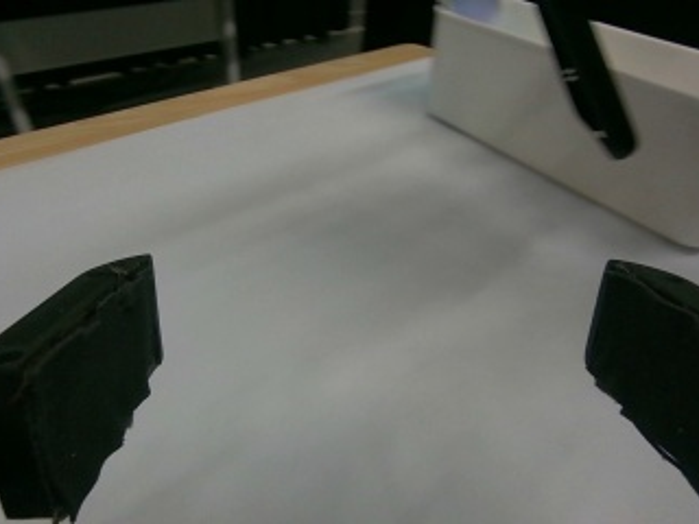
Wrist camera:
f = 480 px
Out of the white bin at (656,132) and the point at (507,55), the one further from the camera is the point at (507,55).
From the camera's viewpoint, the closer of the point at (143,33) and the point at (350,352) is the point at (350,352).
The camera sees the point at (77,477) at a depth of 6.7 centimetres.
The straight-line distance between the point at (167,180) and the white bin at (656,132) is 33.6 centimetres.
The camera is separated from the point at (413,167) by 38.8 centimetres.
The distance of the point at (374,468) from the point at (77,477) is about 15.2 centimetres.
